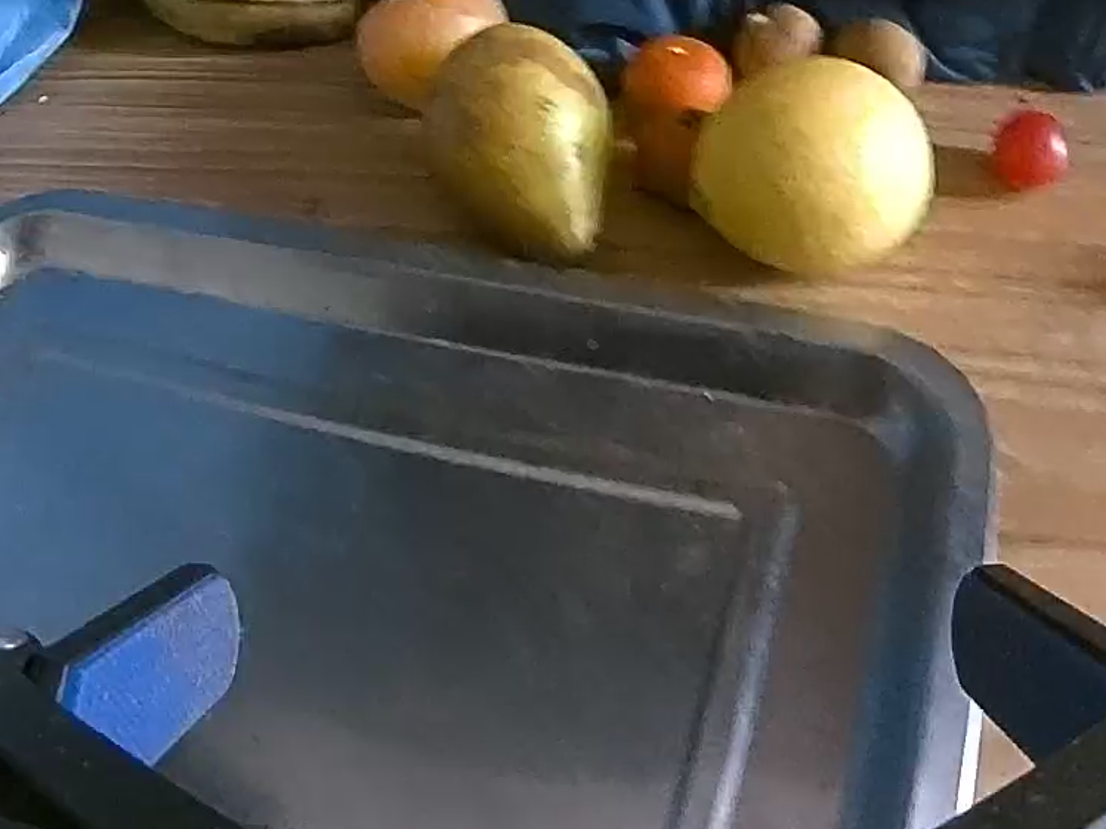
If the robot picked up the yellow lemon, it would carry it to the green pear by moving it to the left in the frame.
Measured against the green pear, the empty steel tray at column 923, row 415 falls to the right in the image.
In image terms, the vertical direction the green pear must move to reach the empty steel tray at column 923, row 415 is down.
